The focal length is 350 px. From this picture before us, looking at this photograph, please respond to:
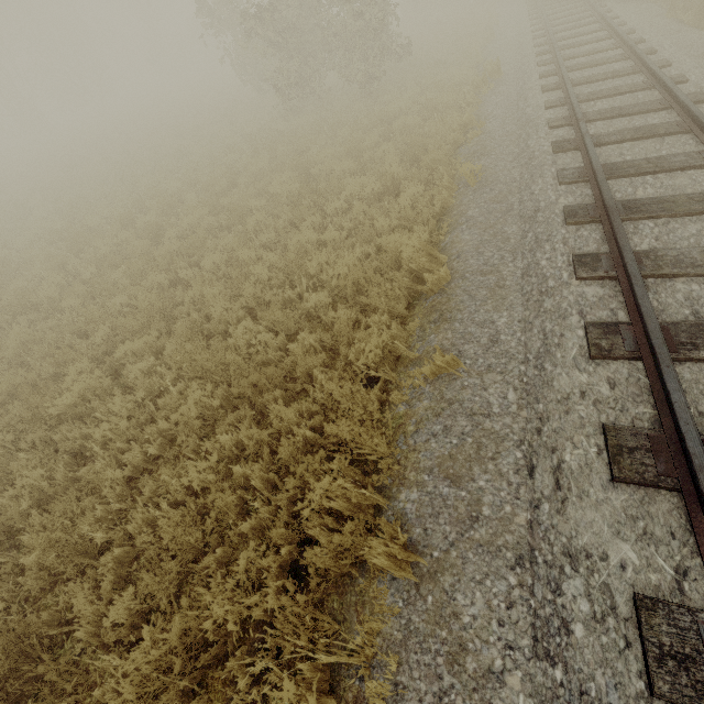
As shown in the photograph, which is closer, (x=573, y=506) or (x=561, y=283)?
(x=573, y=506)

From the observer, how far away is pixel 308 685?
2.65 m

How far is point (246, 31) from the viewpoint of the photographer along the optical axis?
13.4m

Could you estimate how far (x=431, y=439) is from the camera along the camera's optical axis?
3510 mm

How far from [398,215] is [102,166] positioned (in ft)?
63.5

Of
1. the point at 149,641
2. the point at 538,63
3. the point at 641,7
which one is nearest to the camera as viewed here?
the point at 149,641

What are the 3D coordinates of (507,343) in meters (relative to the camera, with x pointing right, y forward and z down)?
(1.77, 4.01, -0.09)

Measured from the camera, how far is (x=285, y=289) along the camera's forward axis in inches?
246

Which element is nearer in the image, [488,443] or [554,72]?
[488,443]

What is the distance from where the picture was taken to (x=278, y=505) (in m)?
3.85

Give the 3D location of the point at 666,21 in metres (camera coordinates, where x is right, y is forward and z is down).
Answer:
(9.31, 10.43, -9.79)

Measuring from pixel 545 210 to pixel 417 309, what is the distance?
244 cm

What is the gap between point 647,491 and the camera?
259cm

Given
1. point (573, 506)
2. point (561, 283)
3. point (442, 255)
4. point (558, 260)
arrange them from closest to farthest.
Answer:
1. point (573, 506)
2. point (561, 283)
3. point (558, 260)
4. point (442, 255)

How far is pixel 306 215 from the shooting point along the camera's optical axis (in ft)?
25.4

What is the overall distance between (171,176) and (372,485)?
1445cm

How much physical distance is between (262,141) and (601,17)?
1206 centimetres

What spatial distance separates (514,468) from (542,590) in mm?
904

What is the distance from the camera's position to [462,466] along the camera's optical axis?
3.20 metres

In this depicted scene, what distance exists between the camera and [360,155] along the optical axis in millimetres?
10109

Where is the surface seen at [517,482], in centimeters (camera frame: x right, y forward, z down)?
(141, 300, 111)

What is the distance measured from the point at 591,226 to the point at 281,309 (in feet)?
15.8

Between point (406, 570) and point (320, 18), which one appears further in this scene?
point (320, 18)
